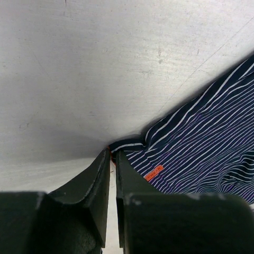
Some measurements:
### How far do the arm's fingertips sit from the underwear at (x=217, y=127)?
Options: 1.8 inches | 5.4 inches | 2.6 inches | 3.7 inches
3.7 inches

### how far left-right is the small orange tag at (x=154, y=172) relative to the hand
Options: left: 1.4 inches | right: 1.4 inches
right: 1.4 inches

